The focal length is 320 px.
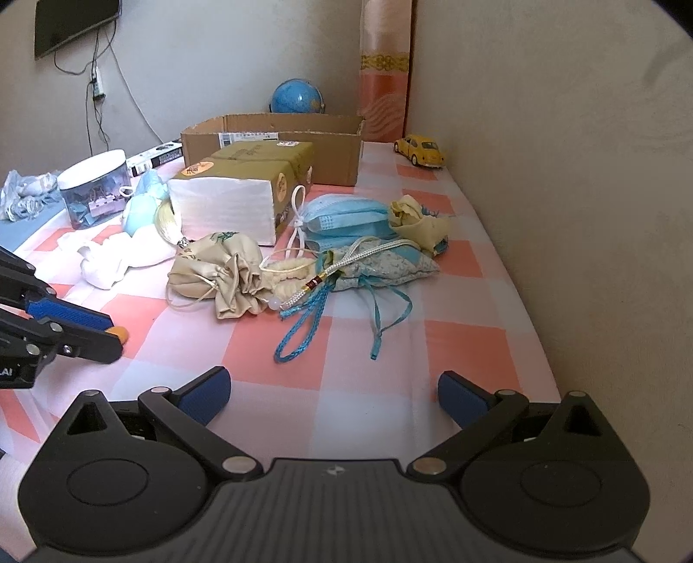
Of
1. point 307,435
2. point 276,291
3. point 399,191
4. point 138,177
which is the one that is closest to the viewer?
point 307,435

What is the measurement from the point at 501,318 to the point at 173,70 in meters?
1.609

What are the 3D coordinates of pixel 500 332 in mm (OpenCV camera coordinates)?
(105, 23, 187)

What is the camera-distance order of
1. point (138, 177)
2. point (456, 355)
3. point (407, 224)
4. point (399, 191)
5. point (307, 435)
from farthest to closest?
point (138, 177) > point (399, 191) > point (407, 224) > point (456, 355) > point (307, 435)

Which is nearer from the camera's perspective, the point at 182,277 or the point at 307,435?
the point at 307,435

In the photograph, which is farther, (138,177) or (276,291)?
(138,177)

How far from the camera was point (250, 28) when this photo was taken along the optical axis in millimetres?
967

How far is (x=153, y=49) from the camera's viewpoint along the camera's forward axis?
983 mm

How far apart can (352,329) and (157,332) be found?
0.121 metres

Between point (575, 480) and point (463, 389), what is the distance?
0.074 metres

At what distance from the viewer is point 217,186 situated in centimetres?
22.8

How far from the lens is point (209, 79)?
111.4 centimetres

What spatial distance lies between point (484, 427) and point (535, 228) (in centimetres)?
20.7

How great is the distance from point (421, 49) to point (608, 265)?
795mm

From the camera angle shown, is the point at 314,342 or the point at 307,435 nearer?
the point at 307,435

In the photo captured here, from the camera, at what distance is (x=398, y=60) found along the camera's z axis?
0.744m

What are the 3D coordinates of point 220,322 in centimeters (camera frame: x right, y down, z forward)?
(-7.0, 1.5, 18.7)

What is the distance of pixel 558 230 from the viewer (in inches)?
7.20

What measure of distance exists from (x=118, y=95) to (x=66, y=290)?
160.5cm

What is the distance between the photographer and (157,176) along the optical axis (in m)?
0.312

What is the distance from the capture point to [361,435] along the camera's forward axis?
0.441 feet

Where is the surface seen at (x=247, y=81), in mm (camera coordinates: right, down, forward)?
(-382, -932, 1130)

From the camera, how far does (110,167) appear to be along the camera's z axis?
0.288 metres
